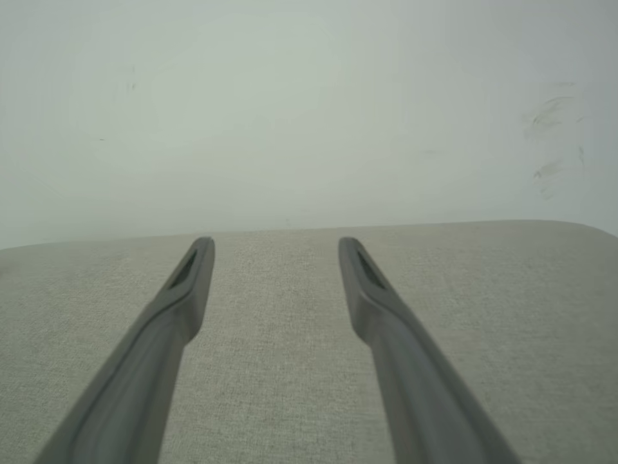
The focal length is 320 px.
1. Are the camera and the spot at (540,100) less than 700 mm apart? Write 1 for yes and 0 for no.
1
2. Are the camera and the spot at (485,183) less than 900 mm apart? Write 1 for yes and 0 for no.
1
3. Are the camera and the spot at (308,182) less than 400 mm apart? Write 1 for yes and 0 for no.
0
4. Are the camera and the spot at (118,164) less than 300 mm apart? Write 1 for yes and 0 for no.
0
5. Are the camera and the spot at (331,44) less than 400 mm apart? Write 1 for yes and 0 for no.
0
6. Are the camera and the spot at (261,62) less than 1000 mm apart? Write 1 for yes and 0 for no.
1
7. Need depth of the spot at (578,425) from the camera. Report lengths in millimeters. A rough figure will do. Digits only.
206
